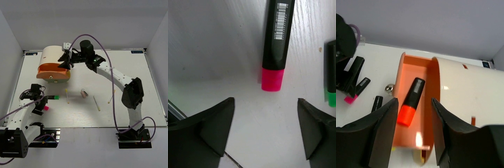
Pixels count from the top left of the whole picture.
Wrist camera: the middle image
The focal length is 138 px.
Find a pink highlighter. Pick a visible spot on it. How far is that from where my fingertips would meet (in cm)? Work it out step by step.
Where the fingertips would meet: at (265, 100), depth ≈ 14.9 cm
Pink highlighter: at (273, 42), depth ≈ 14.2 cm
Forward = object depth - fingertip depth = 14.2 - 14.9 = -0.7 cm
Right of the fingertips ≈ 0.9 cm
Down from the fingertips ≈ -6.1 cm
Distance = √(forward² + right² + down²) = √((-0.7)² + 0.9² + (-6.1)²) = 6.2 cm
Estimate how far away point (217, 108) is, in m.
0.108
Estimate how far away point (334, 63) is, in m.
0.171
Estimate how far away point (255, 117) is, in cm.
22.5
